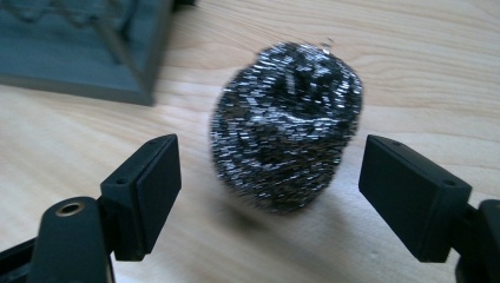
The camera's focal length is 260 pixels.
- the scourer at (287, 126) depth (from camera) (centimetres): 8
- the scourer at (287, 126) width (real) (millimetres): 47
